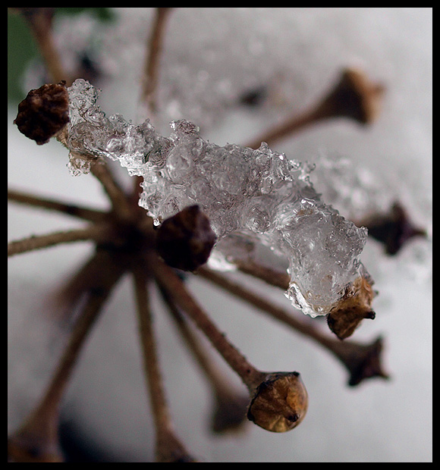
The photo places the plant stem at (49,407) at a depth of 2.6 inches.
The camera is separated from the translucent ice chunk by 1.9 inches.
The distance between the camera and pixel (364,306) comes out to 1.9 inches.
